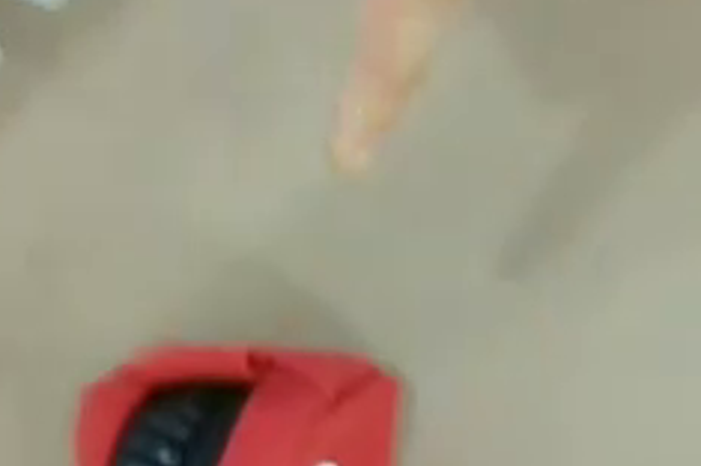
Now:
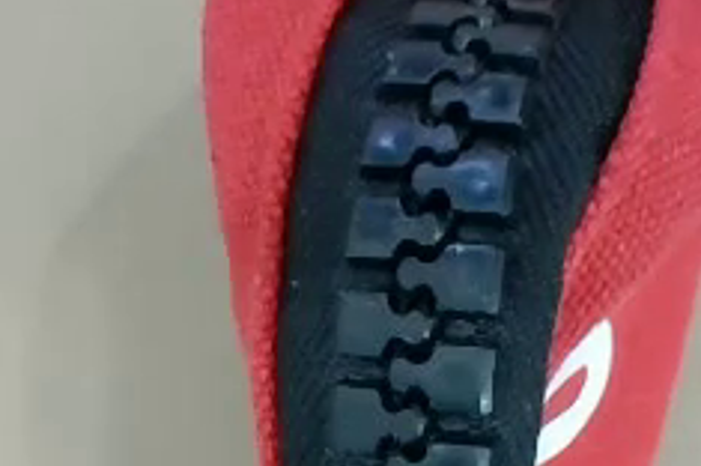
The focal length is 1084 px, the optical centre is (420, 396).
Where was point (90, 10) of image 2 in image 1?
[11, 442]
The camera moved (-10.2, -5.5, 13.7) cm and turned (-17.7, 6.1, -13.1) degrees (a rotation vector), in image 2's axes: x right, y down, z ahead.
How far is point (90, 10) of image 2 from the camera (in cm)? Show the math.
Match in image 1: (11, 442)
Lens distortion: too large to triangulate
Depth ≈ 17.6 cm
